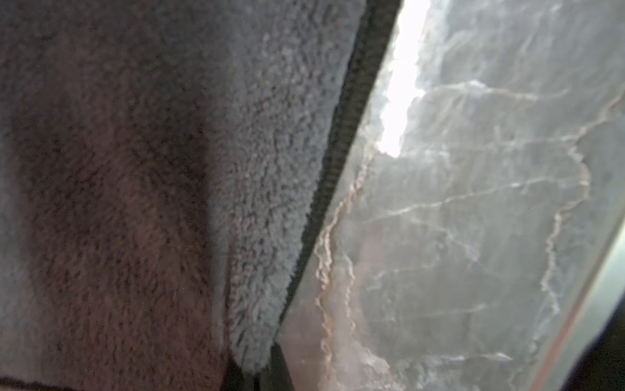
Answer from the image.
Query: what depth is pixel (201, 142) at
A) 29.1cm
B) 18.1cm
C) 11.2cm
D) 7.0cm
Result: D) 7.0cm
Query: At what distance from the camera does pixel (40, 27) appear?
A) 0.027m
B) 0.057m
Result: B) 0.057m
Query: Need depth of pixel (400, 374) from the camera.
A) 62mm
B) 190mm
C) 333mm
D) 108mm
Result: D) 108mm
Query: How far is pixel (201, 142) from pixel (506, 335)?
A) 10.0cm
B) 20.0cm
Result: A) 10.0cm
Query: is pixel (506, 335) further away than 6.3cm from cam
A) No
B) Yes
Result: B) Yes
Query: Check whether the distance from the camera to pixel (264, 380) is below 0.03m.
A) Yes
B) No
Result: B) No
